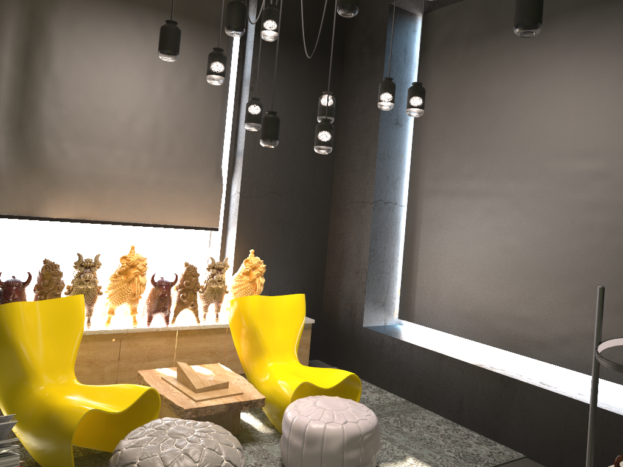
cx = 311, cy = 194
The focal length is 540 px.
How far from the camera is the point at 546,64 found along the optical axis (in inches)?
171

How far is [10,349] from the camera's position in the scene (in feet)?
9.99

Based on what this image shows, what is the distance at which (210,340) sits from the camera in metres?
4.63

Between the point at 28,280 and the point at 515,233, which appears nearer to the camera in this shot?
the point at 28,280

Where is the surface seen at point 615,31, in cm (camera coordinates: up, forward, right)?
(119, 391, 221)

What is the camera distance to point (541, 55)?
438 cm

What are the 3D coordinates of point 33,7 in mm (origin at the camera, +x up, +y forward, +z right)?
(1514, 4356, -2253)

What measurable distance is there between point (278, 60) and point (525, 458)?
13.2ft

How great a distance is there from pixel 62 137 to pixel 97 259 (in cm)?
116

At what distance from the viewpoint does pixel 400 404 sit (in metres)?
4.56

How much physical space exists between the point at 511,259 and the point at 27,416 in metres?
3.61

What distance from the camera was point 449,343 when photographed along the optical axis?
4794mm

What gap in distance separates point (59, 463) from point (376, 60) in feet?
14.1

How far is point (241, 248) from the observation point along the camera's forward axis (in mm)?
5227

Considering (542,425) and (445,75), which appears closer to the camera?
(542,425)

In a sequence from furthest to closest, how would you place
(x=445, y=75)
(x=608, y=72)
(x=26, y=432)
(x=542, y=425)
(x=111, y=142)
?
(x=445, y=75)
(x=111, y=142)
(x=608, y=72)
(x=542, y=425)
(x=26, y=432)

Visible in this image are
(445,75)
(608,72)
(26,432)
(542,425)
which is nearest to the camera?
(26,432)

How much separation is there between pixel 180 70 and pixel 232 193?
1275 mm

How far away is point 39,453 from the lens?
9.41ft

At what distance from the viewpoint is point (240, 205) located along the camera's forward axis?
5216 mm

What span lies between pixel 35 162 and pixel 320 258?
2.88 meters

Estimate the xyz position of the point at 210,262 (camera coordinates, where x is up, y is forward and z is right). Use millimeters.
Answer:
(-695, 5505, -1036)

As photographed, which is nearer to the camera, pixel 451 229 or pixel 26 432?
pixel 26 432
